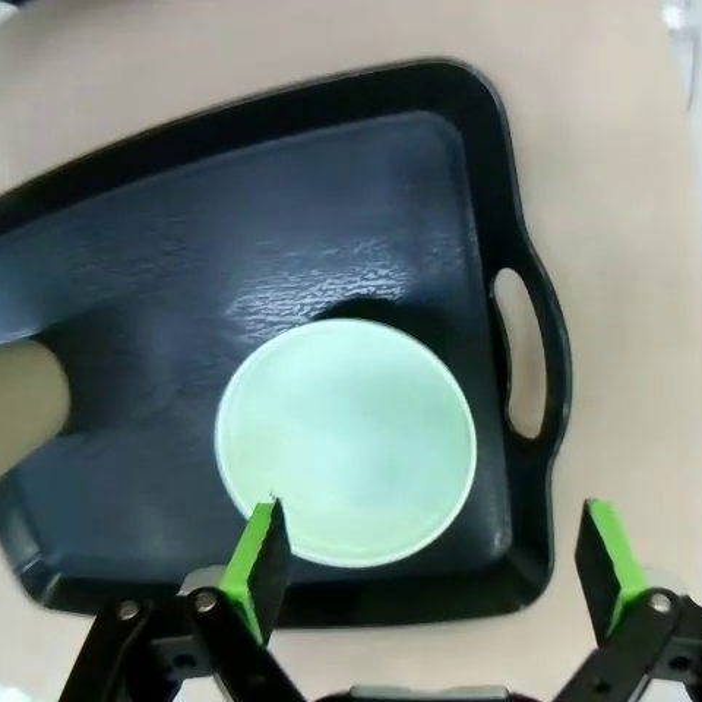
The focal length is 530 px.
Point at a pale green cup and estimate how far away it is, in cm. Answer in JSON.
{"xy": [342, 420], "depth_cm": 24.3}
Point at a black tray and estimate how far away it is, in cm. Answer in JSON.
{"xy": [350, 196], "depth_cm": 24.8}
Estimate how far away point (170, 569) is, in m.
0.307
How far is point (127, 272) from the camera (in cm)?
26.1
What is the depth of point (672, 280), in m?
0.255
